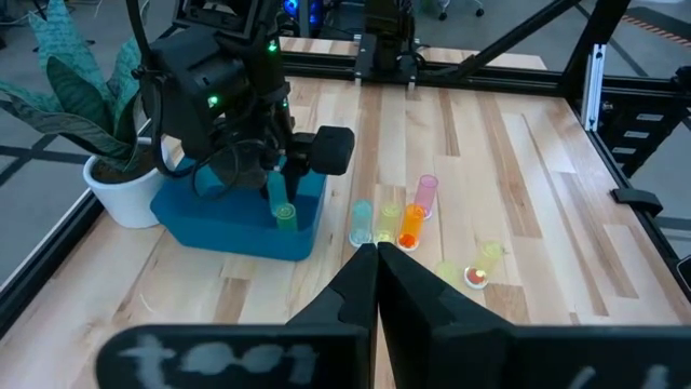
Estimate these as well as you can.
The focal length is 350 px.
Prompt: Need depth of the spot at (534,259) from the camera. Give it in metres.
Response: 0.425 m

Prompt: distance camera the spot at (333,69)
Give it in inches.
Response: 28.2 in

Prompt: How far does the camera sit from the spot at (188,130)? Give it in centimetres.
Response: 26.7 cm

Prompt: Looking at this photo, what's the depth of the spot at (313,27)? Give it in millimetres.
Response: 2189 mm

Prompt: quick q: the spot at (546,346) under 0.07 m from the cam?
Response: Yep

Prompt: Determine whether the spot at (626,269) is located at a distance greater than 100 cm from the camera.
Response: Nope

